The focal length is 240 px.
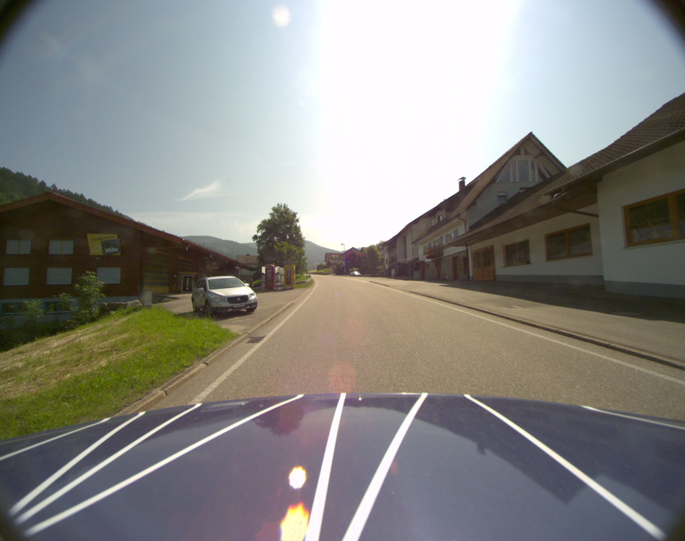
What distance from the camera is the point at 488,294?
12416 millimetres

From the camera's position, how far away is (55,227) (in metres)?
21.4

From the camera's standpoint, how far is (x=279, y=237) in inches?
2326

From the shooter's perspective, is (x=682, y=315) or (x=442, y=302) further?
(x=442, y=302)

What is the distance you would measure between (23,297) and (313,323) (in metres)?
29.5

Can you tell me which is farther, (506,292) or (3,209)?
(3,209)

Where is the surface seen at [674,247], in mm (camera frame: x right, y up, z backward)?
(9784, 764, -7131)

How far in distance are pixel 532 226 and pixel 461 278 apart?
9.14 meters

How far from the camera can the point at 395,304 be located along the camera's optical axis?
37.4 feet

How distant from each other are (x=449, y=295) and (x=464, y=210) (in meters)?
11.2

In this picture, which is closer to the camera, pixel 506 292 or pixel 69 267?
pixel 506 292

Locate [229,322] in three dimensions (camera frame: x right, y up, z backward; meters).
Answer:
(-4.11, -1.75, -8.63)

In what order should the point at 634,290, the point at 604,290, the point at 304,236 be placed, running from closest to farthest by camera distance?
the point at 634,290
the point at 604,290
the point at 304,236

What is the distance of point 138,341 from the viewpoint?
19.1 feet

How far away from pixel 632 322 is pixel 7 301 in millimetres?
38966

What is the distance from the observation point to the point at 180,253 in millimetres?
29588

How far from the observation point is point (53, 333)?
1549 centimetres

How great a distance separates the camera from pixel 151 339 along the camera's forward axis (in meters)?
6.03

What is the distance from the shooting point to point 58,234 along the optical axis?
2141 centimetres

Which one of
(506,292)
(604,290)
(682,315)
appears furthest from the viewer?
(506,292)

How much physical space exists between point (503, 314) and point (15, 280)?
118 feet

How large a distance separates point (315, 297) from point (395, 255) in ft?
139

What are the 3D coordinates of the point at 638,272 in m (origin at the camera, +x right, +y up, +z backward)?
(9.78, 0.01, -7.98)
